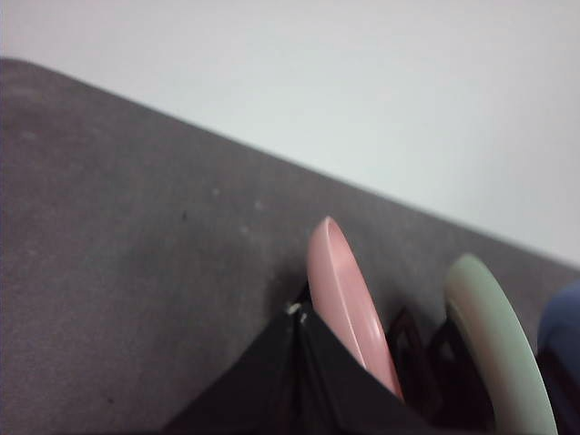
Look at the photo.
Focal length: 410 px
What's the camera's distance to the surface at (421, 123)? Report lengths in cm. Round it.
75 cm

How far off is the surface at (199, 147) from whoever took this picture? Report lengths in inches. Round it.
27 in

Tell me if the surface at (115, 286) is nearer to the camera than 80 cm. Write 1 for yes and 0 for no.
1

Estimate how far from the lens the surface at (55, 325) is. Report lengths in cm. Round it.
34 cm

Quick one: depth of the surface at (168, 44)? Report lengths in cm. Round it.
68 cm

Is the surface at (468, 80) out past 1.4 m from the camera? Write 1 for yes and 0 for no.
0

